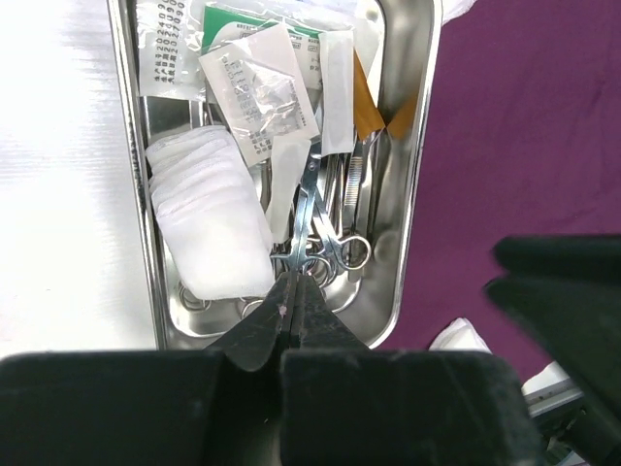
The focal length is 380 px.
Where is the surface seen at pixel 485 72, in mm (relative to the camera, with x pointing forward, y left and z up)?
(274, -126, 121)

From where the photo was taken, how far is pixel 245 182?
0.666ft

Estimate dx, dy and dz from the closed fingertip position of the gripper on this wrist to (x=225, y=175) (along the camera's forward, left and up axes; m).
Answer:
(0.046, 0.039, 0.049)

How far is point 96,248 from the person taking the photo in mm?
219

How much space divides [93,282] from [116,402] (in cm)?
22.6

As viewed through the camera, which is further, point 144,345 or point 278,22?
point 144,345

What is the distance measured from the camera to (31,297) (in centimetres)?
21.5

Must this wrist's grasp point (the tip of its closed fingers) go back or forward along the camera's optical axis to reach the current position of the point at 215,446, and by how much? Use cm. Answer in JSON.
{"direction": "back", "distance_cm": 10.9}

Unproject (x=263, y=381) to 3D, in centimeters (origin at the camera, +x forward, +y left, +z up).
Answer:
(4.9, 0.6, -1.8)

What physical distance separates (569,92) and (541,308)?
0.853 ft

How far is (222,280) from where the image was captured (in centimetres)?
21.9

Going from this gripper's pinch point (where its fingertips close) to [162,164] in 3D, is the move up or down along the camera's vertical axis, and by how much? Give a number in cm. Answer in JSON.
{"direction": "up", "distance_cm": 5.4}

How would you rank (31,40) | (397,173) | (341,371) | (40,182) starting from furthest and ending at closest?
(397,173), (40,182), (31,40), (341,371)

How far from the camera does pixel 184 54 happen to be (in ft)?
0.617

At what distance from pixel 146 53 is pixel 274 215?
0.110 meters

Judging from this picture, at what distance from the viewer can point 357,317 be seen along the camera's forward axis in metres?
0.288

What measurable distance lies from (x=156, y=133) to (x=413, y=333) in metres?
0.270

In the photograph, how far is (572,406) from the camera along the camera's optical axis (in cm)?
52.3

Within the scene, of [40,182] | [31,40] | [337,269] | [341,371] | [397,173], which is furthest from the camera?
[337,269]

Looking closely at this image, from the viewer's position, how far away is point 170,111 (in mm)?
202

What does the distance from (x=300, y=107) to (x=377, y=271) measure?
0.128 m

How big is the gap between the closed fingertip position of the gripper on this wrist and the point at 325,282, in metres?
0.125

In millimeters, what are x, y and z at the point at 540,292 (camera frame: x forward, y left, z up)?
(136, -82, -20)

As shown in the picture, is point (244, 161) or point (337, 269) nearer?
point (244, 161)

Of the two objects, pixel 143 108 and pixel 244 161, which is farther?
pixel 244 161

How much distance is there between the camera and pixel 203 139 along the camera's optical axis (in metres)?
0.202

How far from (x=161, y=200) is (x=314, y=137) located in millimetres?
97
